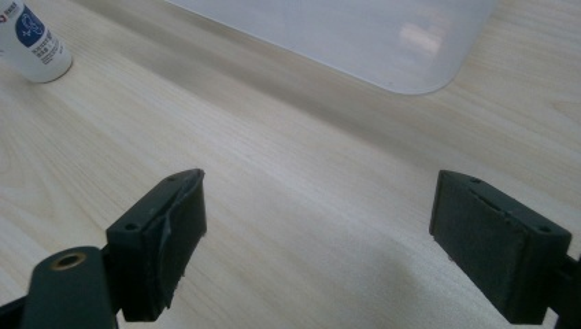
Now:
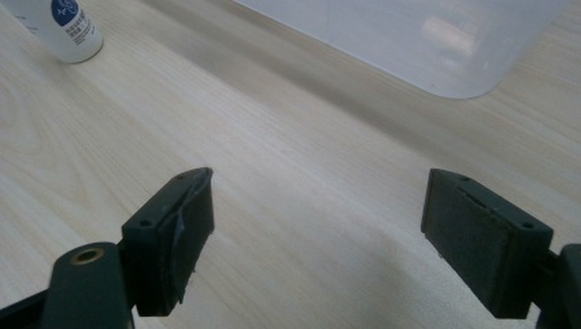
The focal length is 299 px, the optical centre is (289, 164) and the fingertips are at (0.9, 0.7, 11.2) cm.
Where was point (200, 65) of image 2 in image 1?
[168, 77]
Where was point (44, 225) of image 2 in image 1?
[10, 242]
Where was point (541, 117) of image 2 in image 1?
[494, 107]
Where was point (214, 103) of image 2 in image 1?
[181, 113]
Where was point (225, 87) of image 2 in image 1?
[192, 97]
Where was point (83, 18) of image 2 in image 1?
[50, 39]
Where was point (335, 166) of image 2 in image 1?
[297, 167]
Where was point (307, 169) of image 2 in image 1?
[271, 171]
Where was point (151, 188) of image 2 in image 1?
[119, 199]
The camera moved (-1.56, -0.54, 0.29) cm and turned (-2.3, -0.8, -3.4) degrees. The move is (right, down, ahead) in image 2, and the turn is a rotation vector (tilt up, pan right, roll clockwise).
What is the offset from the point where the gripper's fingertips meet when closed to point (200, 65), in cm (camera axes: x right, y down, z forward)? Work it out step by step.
Same point in image 1: (168, 77)
Lens distortion: small
Without the rotation = (168, 77) rotated by (2.3, 0.8, 3.4) degrees = (177, 57)
Shift in x = 177 - 200 = -23 px
Pixels from centre = 177 - 289 = -112 px
Depth = (focal length * move right - pixels from centre * move ahead) / shift = (299 * (-1.56) - (-112) * 0.29) / (-23) = (-466.44 - (-32.48)) / (-23) = -433.96 / (-23) = 18.9 cm
Right of the camera = (x - centre x) * depth / focal length = (200 - 289) * 18.9 / 299 = -5.6 cm
Down from the camera = (y - centre y) * depth / focal length = (65 - 164) * 18.9 / 299 = -6.3 cm
Offset = (right, down, depth) - fingertips = (-5.6, -6.3, 18.9) - (0.9, 0.7, 11.2) = (-6.5, -7.0, 7.7) cm
If I closed now, would that point be between the fingertips? no
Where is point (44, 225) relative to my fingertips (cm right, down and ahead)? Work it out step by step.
Same point in image 1: (10, 242)
Lens distortion: small
Without the rotation = (10, 242) rotated by (2.3, 0.8, 3.4) degrees = (16, 212)
Shift in x = 16 - 44 = -28 px
Pixels from centre = 16 - 289 = -273 px
Depth = (focal length * move right - pixels from centre * move ahead) / shift = (299 * (-1.56) - (-273) * 0.29) / (-28) = (-466.44 - (-79.17)) / (-28) = -387.27 / (-28) = 13.8 cm
Right of the camera ≈ -11.5 cm
Down from the camera ≈ 2.9 cm
Offset = (right, down, depth) - fingertips = (-11.5, 2.9, 13.8) - (0.9, 0.7, 11.2) = (-12.4, 2.2, 2.6) cm
If I closed now, would that point be between the fingertips? no
